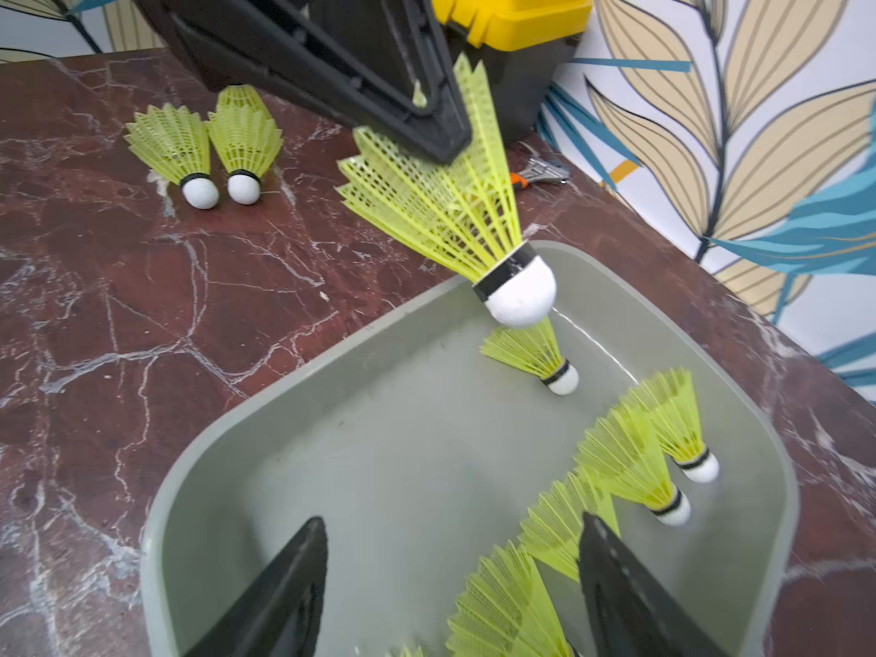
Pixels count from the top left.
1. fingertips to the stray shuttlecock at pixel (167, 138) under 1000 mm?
yes
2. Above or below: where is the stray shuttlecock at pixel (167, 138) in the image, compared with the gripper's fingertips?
In the image, the stray shuttlecock at pixel (167, 138) is above the gripper's fingertips.
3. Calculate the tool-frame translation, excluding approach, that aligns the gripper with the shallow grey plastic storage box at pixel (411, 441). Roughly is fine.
Aligning the claw with the shallow grey plastic storage box at pixel (411, 441) in the tool frame takes 31 mm to the left and 103 mm down.
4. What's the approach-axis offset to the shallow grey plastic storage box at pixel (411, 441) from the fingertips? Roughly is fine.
Looks like 142 mm.
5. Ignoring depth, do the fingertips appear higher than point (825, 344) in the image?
No.
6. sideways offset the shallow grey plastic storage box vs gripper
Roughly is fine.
Roughly 31 mm to the left for the shallow grey plastic storage box.
